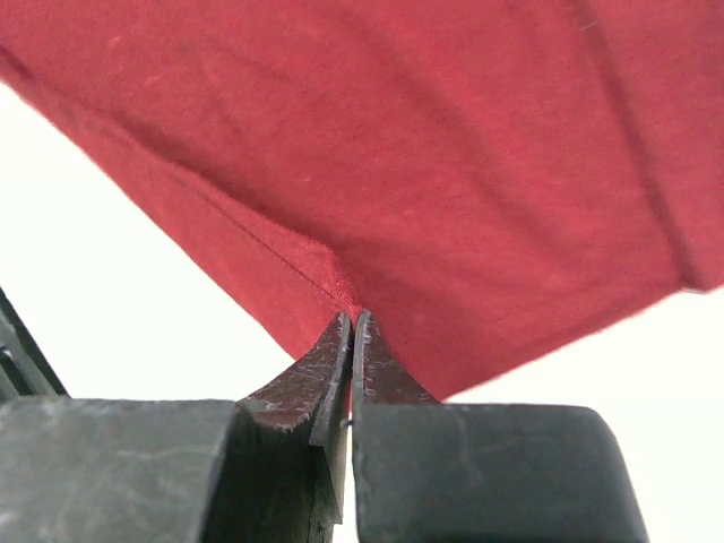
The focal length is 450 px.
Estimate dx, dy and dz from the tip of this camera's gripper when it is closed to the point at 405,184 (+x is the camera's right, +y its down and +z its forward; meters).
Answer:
(0.024, -0.063, 0.088)

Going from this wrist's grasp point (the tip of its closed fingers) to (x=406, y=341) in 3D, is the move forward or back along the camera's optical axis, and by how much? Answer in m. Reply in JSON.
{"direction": "forward", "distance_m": 0.096}

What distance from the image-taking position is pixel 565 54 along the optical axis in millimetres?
222

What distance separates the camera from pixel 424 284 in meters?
0.242

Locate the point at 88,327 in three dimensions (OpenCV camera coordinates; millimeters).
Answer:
(-168, 35, 262)

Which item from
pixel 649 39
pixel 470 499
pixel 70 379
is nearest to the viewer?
pixel 470 499

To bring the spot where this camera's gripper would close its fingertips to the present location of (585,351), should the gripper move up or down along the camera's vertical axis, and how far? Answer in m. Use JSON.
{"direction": "down", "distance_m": 0.026}

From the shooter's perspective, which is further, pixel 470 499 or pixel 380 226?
pixel 380 226

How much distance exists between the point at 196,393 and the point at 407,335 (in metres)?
0.129

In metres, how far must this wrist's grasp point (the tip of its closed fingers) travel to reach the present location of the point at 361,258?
0.097

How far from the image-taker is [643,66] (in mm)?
216

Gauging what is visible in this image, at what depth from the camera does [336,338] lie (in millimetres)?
118

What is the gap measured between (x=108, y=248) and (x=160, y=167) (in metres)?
0.059

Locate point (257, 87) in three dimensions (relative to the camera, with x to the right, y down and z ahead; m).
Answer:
(-0.061, -0.098, 0.239)

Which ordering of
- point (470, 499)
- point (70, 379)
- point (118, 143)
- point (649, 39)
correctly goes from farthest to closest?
1. point (70, 379)
2. point (118, 143)
3. point (649, 39)
4. point (470, 499)

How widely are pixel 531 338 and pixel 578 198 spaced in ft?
0.255

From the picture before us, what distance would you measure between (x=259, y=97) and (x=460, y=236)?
5.19 inches

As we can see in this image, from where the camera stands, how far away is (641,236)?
0.229m

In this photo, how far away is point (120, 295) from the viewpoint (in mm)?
258

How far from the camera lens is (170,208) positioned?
240 mm

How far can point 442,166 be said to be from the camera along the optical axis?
234 millimetres

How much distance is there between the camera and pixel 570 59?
222 mm

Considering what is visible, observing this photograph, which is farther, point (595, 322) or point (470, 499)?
point (595, 322)

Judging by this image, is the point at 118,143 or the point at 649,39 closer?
the point at 649,39

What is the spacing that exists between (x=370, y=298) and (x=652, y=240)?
150mm

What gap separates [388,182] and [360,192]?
16 millimetres

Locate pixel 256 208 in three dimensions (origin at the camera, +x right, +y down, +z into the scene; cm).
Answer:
(-6.3, -3.3, 24.5)
